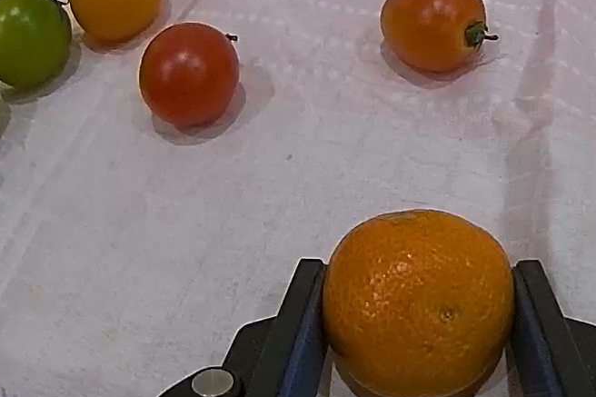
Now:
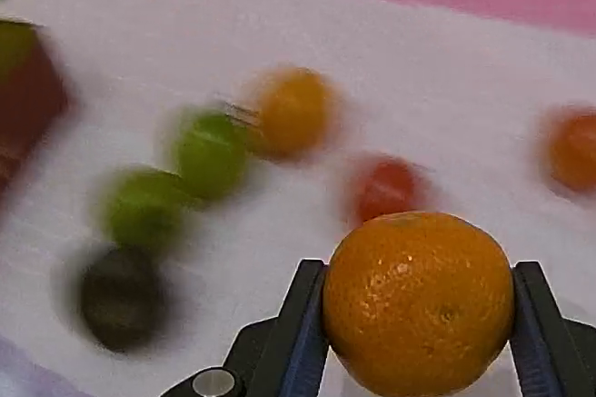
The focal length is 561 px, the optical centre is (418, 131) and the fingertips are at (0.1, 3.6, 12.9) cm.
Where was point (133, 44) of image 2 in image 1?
out of view
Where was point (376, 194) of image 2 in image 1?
[178, 65]
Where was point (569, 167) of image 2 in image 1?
[419, 48]
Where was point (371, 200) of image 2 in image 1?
[169, 69]
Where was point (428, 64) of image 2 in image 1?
out of view
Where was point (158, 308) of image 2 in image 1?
out of view
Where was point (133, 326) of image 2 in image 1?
out of view
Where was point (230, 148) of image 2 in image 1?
[34, 28]
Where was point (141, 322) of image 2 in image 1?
out of view
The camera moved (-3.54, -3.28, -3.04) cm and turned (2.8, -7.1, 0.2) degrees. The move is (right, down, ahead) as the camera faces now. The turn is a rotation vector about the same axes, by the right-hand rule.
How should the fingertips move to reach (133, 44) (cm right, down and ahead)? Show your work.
In image 1: out of view, so can't triangulate
Estimated depth ≈ 29.1 cm
Right of the camera ≈ -16.5 cm
Down from the camera ≈ -5.0 cm
Offset = (right, down, depth) - fingertips = (-16.5, -5.0, 29.1) - (0.1, 3.6, 12.9) = (-16.6, -8.6, 16.2) cm
If I closed now, would that point be between the fingertips? no
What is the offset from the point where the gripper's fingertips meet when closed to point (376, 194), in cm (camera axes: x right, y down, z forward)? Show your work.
In image 1: (178, 65)
Lens distortion: too large to triangulate
Estimated depth ≈ 18.5 cm
Right of the camera = (x - centre x) * depth / focal length = (376 - 418) * 18.5 / 561 = -1.4 cm
Down from the camera = (y - centre y) * depth / focal length = (194 - 131) * 18.5 / 561 = 2.1 cm
Offset = (right, down, depth) - fingertips = (-1.4, 2.1, 18.5) - (0.1, 3.6, 12.9) = (-1.5, -1.5, 5.6) cm
If I closed now, would that point be between the fingertips? no
